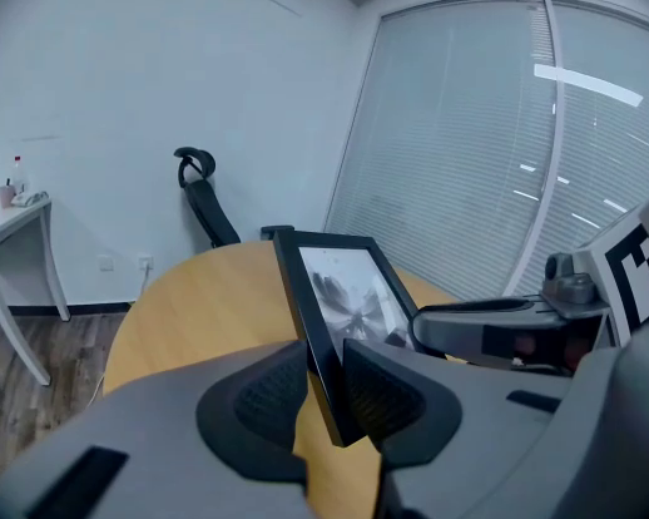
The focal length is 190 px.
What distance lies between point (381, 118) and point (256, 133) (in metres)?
0.851

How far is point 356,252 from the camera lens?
16.4 centimetres

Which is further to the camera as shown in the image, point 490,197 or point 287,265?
point 490,197

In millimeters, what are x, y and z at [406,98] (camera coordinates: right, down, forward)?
(505, -987, 880)

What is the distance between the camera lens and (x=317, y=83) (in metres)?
1.128

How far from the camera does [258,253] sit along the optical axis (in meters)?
0.673

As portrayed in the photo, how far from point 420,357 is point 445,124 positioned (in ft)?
3.872

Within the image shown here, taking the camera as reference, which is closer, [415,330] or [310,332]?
[310,332]

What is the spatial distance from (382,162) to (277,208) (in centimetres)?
86.7

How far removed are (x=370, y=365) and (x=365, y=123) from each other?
146.8 cm

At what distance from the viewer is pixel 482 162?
66.6 centimetres

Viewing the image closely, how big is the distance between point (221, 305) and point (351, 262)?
35.2 cm

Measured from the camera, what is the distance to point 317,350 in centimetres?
11.0

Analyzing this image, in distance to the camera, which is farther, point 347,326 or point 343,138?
point 343,138

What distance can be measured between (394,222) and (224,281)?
0.938 metres

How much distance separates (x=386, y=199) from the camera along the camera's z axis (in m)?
1.084

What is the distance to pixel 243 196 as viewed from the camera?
125.8cm

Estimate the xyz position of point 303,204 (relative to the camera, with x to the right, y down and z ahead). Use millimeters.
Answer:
(-180, -473, 1590)

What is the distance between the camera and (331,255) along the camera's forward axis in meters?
0.152

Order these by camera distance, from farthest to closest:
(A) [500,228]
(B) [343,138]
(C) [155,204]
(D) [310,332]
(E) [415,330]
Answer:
(B) [343,138], (C) [155,204], (A) [500,228], (E) [415,330], (D) [310,332]

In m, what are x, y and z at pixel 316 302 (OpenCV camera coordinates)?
(-0.006, 0.029, 0.126)

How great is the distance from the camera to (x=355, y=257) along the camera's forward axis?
15.9cm

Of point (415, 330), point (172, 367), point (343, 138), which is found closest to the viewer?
point (415, 330)
